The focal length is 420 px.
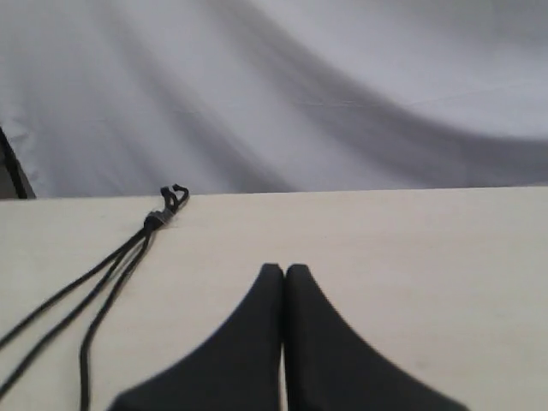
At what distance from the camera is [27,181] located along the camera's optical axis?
3.720 feet

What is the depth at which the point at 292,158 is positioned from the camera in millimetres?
982

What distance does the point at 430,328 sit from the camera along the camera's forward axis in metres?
0.399

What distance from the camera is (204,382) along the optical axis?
0.199 feet

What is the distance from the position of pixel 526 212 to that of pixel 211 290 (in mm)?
435

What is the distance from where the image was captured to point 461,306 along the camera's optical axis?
423mm

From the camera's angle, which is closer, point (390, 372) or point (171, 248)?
point (390, 372)

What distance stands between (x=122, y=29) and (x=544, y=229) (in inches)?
33.25

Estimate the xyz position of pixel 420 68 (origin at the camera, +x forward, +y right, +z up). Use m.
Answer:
(0.864, 0.300, 0.244)

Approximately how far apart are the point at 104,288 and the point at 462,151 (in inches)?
30.00

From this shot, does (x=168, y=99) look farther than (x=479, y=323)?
Yes

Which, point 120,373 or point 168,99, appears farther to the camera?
point 168,99

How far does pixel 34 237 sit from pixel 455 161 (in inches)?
32.57

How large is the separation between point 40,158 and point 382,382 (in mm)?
1177

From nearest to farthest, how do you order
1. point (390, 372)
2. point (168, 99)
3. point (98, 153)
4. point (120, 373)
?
point (390, 372)
point (120, 373)
point (168, 99)
point (98, 153)

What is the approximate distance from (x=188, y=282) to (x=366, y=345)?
1.499ft

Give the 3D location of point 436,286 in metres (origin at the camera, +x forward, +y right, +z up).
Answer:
(0.454, 0.174, -0.104)

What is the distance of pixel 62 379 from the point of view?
1.281 feet

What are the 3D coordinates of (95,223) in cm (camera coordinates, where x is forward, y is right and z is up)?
(68.3, -28.6, -5.7)

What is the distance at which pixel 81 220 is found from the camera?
0.703m

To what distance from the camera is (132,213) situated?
2.319 feet

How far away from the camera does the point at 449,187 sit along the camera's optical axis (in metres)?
0.957

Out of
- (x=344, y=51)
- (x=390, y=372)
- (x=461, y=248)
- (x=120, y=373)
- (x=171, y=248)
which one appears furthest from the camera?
(x=344, y=51)
